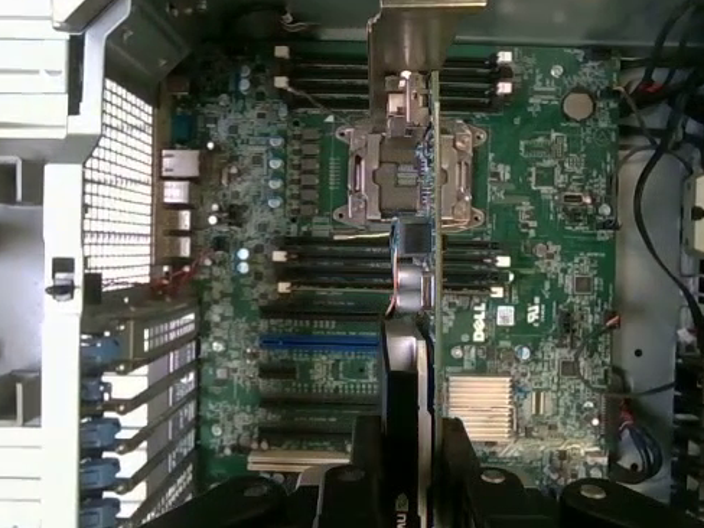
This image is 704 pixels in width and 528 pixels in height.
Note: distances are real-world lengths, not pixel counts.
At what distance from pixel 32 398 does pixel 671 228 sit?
1.505ft

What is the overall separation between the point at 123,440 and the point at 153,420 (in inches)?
1.30

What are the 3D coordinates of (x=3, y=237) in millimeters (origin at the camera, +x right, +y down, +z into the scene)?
(-252, -19, 416)

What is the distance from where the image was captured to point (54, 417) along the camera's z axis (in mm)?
249

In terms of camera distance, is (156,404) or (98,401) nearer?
(98,401)

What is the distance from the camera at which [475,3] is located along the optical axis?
0.13m

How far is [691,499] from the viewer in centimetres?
32.2

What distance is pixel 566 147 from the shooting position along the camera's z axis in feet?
1.26

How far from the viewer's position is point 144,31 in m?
0.28

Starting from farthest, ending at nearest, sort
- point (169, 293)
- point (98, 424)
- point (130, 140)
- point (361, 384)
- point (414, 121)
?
1. point (361, 384)
2. point (169, 293)
3. point (130, 140)
4. point (98, 424)
5. point (414, 121)

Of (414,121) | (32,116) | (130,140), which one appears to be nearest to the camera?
(414,121)

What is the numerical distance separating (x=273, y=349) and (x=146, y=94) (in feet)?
0.60

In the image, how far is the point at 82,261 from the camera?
0.25 m

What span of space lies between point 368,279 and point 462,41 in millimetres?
173

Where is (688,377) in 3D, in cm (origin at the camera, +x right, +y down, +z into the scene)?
(19.9, 6.7, 32.8)

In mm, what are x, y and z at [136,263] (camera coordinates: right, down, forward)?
(-126, 0, 338)

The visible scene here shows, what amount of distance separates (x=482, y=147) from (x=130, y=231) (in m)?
0.23

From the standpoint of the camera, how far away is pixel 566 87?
38.3 centimetres

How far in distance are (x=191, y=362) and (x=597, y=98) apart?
32.9 cm

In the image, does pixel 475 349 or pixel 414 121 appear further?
pixel 475 349

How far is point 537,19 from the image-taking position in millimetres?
344

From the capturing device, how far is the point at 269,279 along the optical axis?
392mm

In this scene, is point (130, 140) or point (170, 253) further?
point (170, 253)
